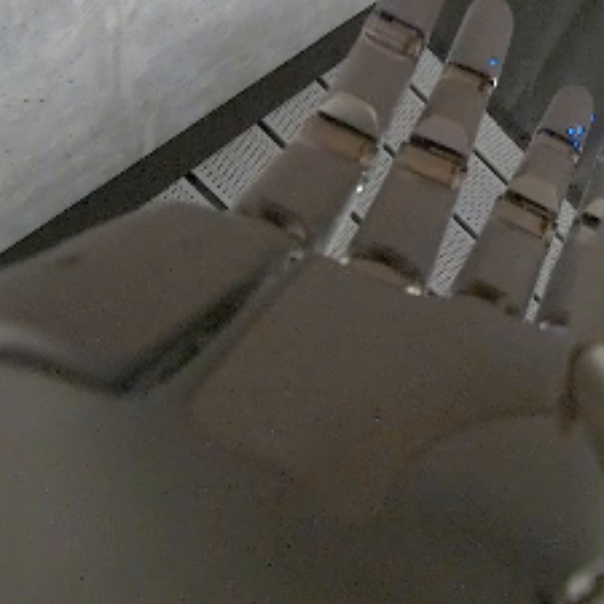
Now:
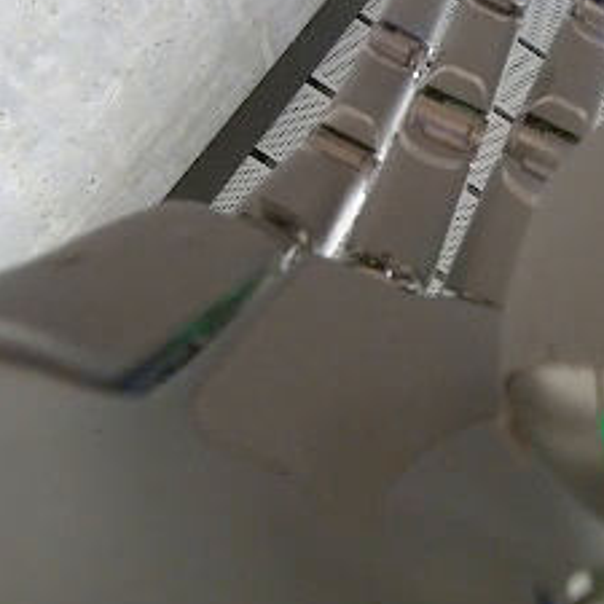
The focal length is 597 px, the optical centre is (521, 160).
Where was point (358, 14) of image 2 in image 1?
[259, 122]
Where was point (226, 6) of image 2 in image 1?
[117, 81]
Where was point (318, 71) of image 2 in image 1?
[200, 168]
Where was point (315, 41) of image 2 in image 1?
[204, 139]
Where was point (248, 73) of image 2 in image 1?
[121, 154]
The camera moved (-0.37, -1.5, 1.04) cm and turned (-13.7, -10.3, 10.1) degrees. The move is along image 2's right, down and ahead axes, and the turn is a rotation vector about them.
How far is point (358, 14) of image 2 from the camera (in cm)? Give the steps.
In image 1: (259, 122)
Lens distortion: small, but non-square pixels can throw off triangulation
Estimated depth ≈ 143.0 cm
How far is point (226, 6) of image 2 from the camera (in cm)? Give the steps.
In image 1: (117, 81)
Lens distortion: small, but non-square pixels can throw off triangulation
Estimated depth ≈ 104.3 cm
